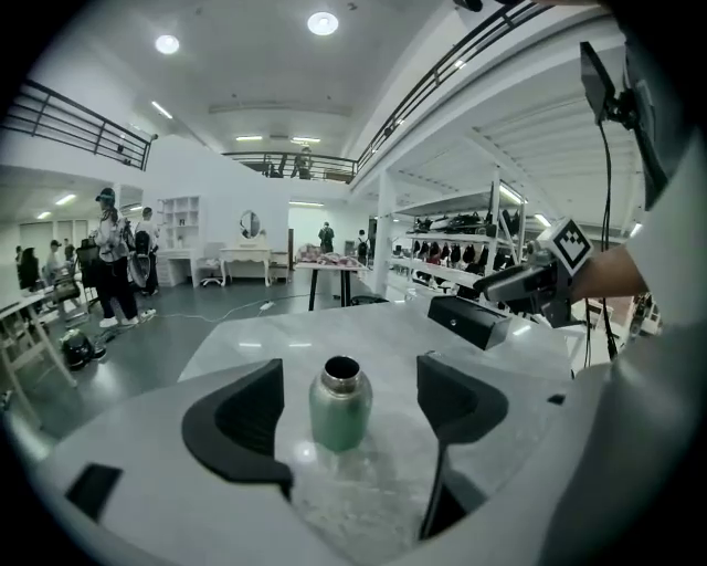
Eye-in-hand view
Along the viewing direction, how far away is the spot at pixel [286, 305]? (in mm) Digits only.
2456
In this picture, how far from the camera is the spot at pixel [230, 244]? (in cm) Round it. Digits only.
321
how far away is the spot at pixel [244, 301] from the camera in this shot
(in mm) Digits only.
2445
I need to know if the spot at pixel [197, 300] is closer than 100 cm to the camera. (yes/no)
No
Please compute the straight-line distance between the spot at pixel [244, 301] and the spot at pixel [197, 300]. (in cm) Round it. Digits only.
89
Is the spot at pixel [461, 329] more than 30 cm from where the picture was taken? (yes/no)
Yes
